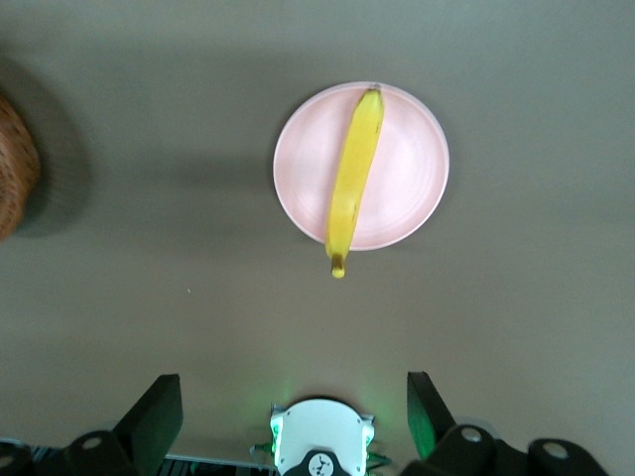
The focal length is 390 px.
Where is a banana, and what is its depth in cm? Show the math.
Pixel: (360, 144)
Opposite edges: (331, 259), (374, 88)
Size in pixels = √((374 − 331)² + (259 − 88)²) = 176 px
Physical size ≈ 20.0 cm
Depth = focal length × physical size ÷ size in pixels = 390 × 20.0 ÷ 176 = 44.3 cm
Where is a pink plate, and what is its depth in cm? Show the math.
Pixel: (407, 182)
Opposite edges: (274, 166), (448, 166)
Size in pixels = 448 − 274 = 174 px
Physical size ≈ 19.6 cm
Depth = focal length × physical size ÷ size in pixels = 390 × 19.6 ÷ 174 = 43.9 cm
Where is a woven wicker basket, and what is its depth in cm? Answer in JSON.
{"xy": [18, 154], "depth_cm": 42.3}
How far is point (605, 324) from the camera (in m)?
0.545
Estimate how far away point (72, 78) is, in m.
0.427
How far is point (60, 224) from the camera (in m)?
0.525
